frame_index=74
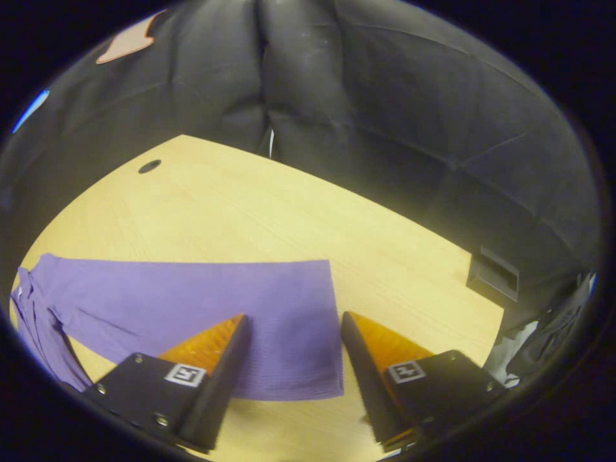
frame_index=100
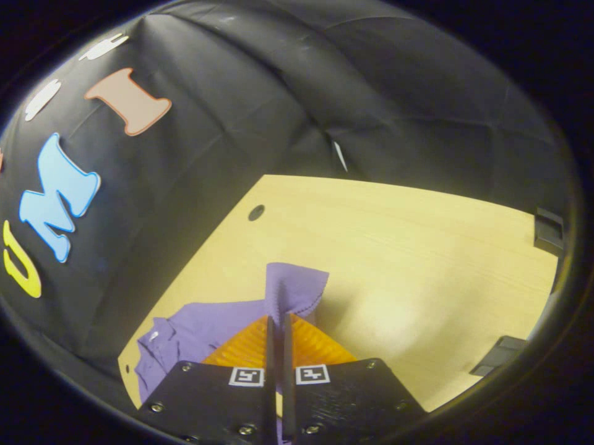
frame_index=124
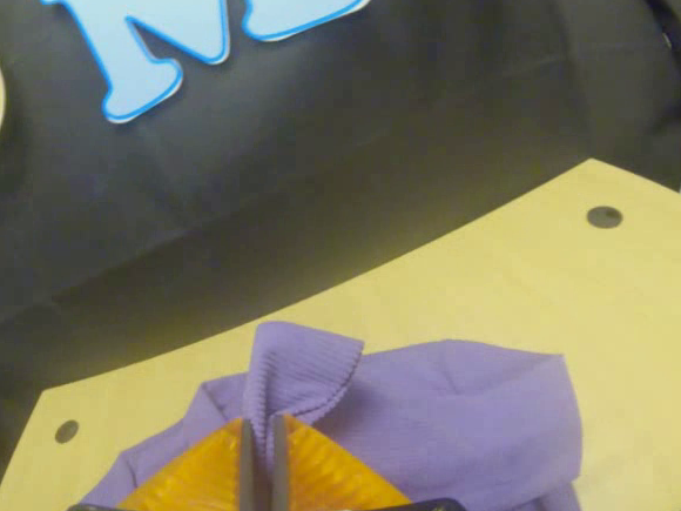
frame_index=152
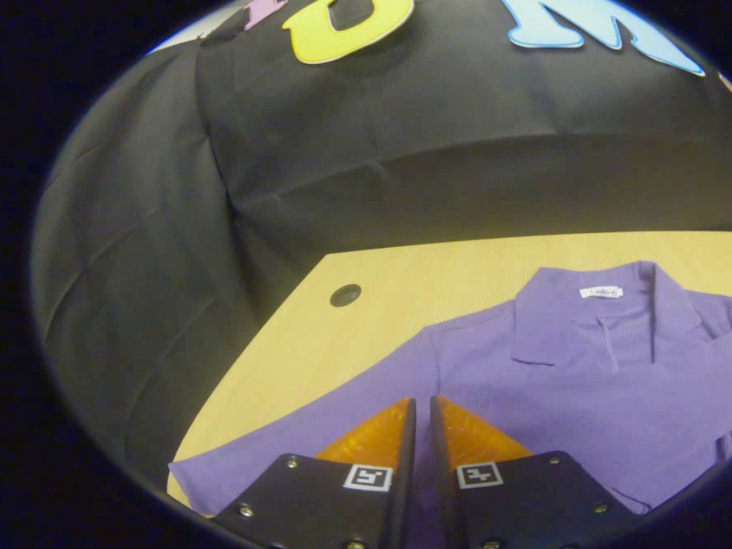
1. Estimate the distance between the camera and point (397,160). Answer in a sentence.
Point (397,160) sits about 392 mm away.
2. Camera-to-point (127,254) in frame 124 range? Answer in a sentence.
I'd say 448 mm.
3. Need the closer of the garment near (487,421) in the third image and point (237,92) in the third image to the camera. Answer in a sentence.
The garment near (487,421) in the third image is nearer.
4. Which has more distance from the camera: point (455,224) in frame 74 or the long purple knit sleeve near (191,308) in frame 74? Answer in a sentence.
It's point (455,224) in frame 74.
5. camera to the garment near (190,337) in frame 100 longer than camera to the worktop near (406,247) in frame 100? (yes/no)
yes
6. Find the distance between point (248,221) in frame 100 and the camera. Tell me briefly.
About 471 mm.
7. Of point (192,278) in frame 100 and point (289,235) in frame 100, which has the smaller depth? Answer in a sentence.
Pretty sure it's point (289,235) in frame 100.
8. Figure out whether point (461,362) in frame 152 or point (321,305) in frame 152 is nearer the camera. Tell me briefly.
Closer: point (461,362) in frame 152
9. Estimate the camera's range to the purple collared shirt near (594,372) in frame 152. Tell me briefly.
136 mm.
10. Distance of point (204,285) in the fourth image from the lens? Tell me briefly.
742 mm from the camera.
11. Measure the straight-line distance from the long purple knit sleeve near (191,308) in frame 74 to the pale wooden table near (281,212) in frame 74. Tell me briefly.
Straight line: 138 mm.
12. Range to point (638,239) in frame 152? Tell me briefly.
Roughly 229 mm.
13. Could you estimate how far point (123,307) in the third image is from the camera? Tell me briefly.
Close to 483 mm.
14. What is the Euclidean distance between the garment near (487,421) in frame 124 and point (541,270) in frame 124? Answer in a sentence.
The distance is about 242 mm.
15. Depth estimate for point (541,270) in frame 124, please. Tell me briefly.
404 mm.
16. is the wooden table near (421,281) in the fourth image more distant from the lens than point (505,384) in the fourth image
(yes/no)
yes
